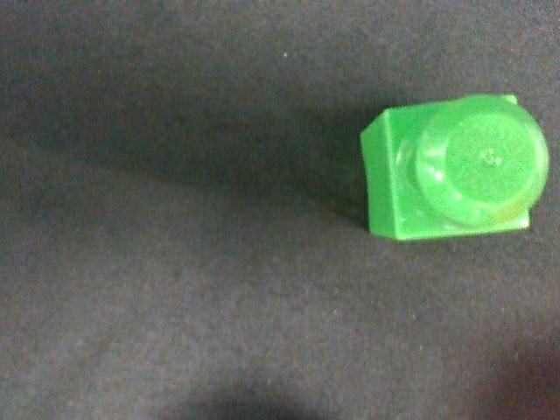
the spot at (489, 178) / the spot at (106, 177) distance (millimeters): 111
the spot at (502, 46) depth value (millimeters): 161
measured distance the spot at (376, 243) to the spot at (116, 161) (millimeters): 83
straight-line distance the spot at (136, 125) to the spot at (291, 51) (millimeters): 53
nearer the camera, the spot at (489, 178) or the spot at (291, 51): spot at (489, 178)
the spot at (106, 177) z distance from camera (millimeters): 163
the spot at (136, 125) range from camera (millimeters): 163
